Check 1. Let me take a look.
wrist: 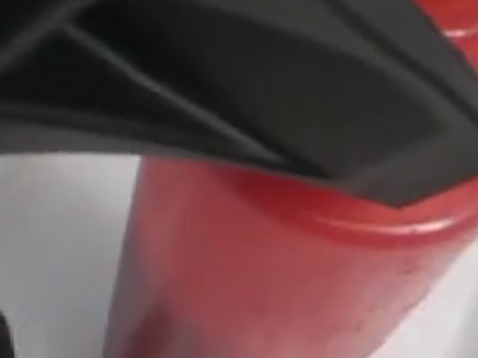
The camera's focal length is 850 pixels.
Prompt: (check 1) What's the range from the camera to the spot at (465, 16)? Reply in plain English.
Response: The camera is 12 centimetres from the spot at (465, 16).

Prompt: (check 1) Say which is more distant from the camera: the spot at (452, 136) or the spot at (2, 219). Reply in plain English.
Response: The spot at (2, 219) lies farther out.

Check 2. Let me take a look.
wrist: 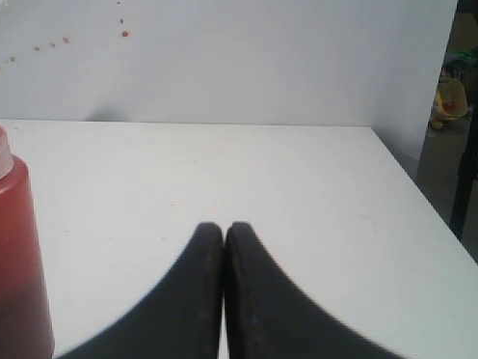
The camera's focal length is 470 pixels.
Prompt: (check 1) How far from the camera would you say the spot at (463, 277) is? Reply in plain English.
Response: Somewhere near 36 centimetres.

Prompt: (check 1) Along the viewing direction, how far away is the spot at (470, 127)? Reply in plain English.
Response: Roughly 11 centimetres.

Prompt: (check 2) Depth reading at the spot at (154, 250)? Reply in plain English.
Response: Close to 46 centimetres.

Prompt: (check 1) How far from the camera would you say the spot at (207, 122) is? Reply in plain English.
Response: I'd estimate 10 centimetres.

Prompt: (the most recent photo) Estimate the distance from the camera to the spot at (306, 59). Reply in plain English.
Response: Approximately 68 centimetres.

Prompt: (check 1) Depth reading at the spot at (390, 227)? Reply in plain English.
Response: I'd estimate 14 centimetres.

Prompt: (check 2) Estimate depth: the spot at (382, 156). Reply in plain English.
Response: Its depth is about 65 centimetres.

